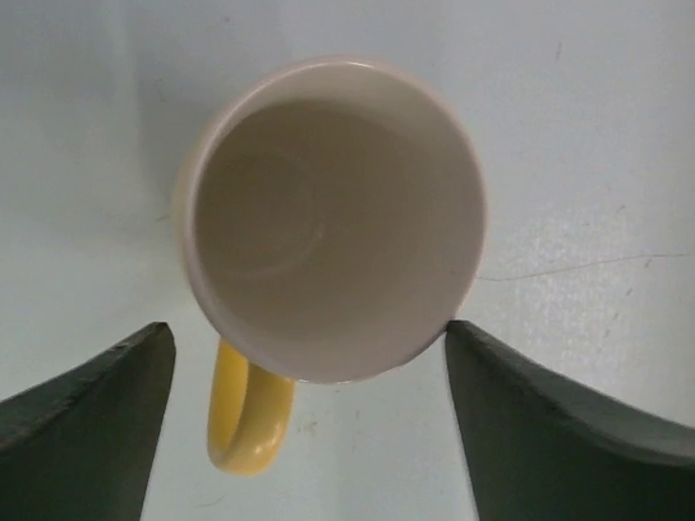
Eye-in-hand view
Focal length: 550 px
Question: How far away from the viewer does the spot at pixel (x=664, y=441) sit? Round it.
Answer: 7 cm

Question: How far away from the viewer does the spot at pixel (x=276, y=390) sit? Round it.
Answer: 14 cm

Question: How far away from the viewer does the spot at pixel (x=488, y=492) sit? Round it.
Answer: 12 cm

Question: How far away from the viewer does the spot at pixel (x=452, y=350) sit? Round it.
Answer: 15 cm

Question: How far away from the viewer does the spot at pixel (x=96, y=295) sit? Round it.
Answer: 21 cm

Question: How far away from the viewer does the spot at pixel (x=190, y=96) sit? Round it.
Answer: 21 cm

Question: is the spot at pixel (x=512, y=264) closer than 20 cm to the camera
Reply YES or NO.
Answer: NO

